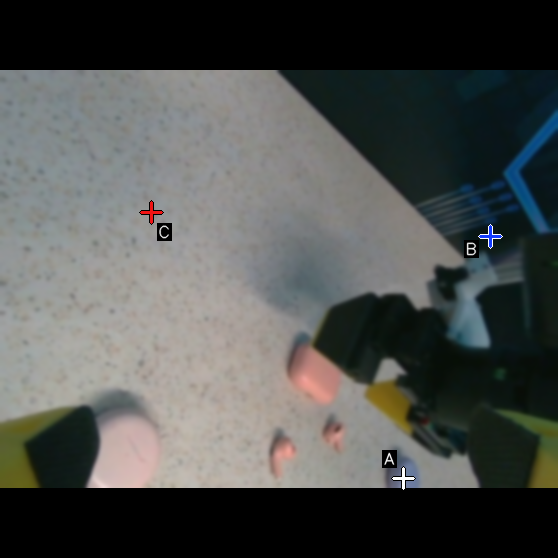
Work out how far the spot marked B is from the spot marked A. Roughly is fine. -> ~19in
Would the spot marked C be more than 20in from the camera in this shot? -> nope
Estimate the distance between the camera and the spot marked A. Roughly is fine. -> ~17in
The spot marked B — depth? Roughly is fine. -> ~28in
